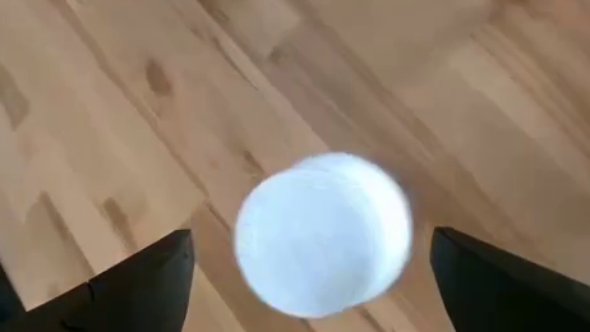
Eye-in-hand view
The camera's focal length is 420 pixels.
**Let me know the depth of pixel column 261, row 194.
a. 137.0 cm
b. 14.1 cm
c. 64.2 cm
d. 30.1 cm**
b

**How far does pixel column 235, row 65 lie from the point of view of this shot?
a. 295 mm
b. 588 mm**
a

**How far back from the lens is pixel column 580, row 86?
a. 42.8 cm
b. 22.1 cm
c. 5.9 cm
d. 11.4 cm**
b

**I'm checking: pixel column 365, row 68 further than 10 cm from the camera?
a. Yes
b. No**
a

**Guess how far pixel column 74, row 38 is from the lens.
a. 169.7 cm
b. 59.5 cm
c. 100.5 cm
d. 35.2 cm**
d

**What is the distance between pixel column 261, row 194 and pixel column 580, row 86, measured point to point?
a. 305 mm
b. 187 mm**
b

